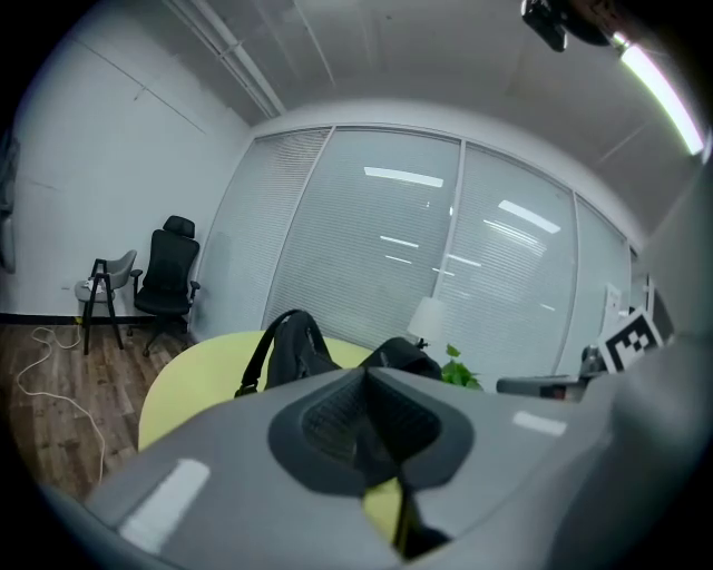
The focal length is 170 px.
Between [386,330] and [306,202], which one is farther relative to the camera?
[306,202]

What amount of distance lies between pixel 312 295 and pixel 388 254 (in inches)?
22.05

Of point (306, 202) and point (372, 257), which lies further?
point (306, 202)

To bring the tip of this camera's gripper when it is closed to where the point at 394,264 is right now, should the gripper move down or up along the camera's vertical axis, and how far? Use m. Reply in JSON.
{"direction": "up", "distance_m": 0.178}

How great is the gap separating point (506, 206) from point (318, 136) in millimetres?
1678

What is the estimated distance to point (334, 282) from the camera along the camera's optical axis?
1073 mm

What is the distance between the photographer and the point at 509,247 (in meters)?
0.859

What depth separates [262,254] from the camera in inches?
47.82

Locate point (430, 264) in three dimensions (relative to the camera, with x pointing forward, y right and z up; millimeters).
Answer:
(962, 436, 123)

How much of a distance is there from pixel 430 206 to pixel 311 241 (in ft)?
2.751

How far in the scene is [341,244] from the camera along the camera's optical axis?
42.81 inches

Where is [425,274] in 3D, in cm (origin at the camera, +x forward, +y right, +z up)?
(96.4, 39.9, 6.2)

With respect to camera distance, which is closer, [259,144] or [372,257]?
[372,257]

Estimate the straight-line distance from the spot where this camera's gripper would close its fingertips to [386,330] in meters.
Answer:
0.911

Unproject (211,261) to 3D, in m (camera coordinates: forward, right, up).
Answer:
(1.373, -1.486, 0.241)

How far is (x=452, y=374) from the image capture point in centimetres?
46.4

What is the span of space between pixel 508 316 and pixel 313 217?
1467 mm

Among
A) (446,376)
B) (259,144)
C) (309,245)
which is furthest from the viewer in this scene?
(259,144)

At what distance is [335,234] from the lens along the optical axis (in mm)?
1103

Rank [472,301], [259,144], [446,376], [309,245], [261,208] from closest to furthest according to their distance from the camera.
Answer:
[446,376] → [472,301] → [309,245] → [261,208] → [259,144]

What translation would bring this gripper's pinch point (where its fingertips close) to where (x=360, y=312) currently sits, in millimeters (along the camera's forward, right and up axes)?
(911, 6, -116)

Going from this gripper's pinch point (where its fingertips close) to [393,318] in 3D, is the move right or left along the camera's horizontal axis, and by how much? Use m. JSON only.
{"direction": "right", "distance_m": 0.204}

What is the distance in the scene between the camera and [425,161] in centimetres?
102.4

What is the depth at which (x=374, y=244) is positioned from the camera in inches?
41.09

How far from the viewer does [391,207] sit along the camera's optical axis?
3.425 ft

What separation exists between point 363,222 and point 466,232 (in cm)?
66.5

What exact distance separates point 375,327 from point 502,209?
1.180 m
